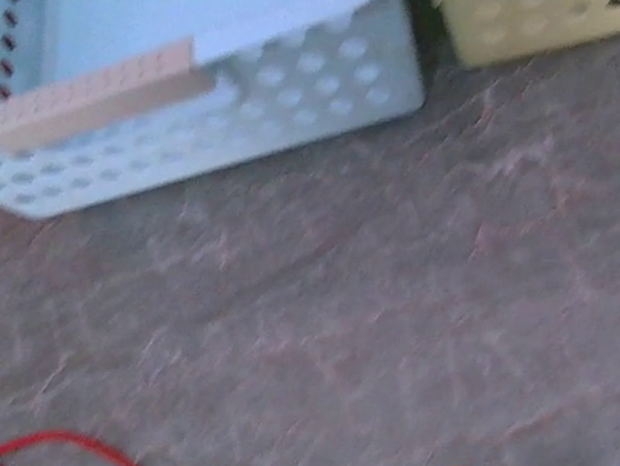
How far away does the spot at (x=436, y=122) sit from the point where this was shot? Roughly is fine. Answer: Approx. 24 cm.
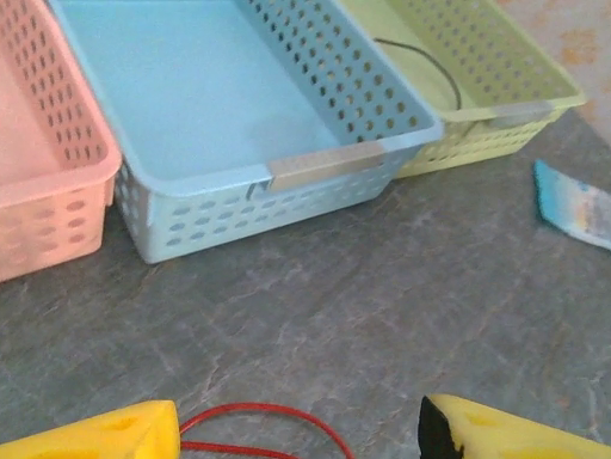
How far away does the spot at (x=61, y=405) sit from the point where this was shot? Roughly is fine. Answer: Approx. 22 cm.
